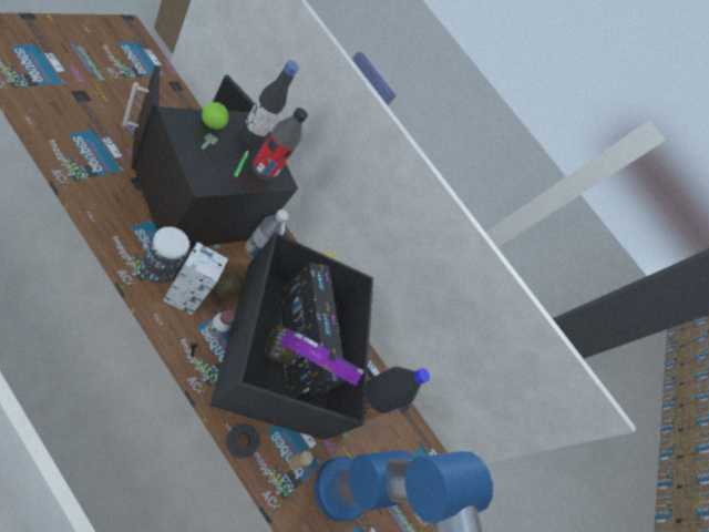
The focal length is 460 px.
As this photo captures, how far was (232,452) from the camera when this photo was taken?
97.4 centimetres

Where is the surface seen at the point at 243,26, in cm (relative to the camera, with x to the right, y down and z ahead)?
(-36.4, -78.0, 147.6)

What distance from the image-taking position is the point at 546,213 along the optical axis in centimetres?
256.8

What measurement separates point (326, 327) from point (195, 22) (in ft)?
4.095

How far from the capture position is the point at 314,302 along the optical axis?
3.533 ft

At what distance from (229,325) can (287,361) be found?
171mm

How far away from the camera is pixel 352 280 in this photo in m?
1.257

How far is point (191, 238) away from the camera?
3.663 feet

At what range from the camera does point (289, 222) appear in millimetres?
1681

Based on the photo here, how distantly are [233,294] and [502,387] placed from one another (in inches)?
32.82

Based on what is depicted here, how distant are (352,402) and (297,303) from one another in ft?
0.903

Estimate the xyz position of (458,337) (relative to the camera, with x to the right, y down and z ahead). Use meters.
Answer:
(0.312, 0.219, 1.415)

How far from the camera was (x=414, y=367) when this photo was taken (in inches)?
61.72

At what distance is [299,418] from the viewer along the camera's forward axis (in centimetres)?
101.2

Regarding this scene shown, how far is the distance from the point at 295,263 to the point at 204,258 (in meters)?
0.299

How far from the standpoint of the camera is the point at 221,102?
4.098 feet

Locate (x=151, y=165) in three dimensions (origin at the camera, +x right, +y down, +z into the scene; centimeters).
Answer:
(-49.8, -24.4, 109.3)
